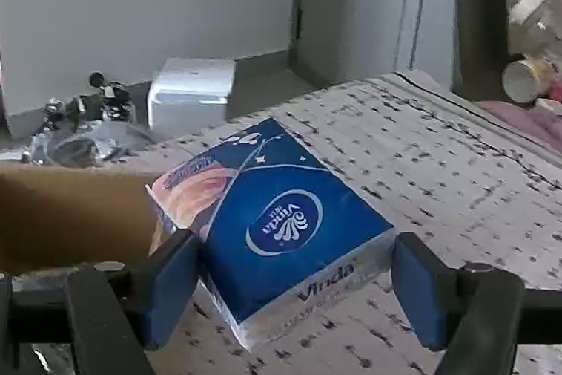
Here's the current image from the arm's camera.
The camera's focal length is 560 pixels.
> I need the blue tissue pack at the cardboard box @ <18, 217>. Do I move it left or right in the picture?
left
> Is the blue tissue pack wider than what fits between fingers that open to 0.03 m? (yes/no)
yes
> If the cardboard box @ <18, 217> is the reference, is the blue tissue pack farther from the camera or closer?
closer
